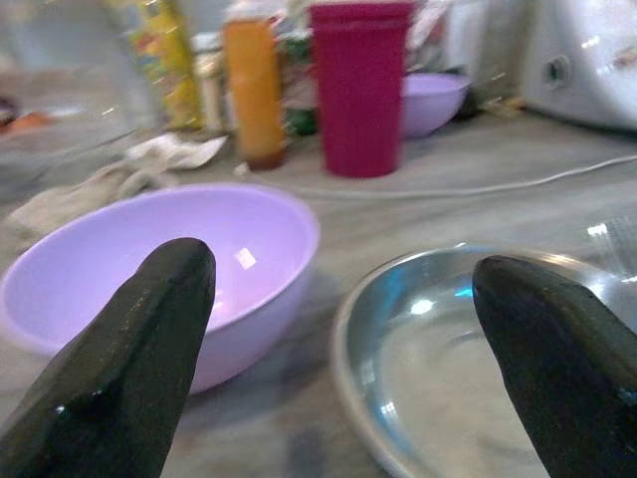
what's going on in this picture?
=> two dark gripper fingers reach over a cluttered countertop with a purple bowl and a shiny metal bowl in front, and a magenta container, an orange bottle and other items behind them.
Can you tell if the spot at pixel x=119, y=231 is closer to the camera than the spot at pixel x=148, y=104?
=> yes
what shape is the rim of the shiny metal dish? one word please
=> round
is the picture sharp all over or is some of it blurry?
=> a lot of it is blurry, especially the stuff in the background.
